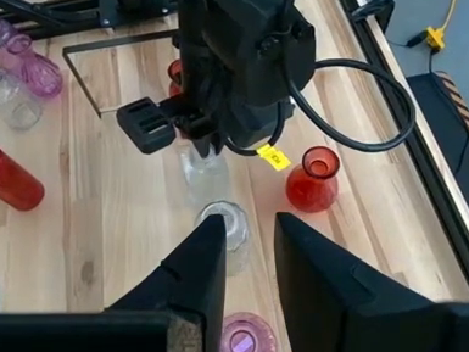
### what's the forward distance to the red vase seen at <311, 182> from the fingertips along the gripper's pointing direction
About 13.3 in.

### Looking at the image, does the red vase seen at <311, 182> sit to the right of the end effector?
Yes.

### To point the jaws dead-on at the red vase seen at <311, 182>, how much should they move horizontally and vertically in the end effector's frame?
Right 4.2 in / down 5.2 in.

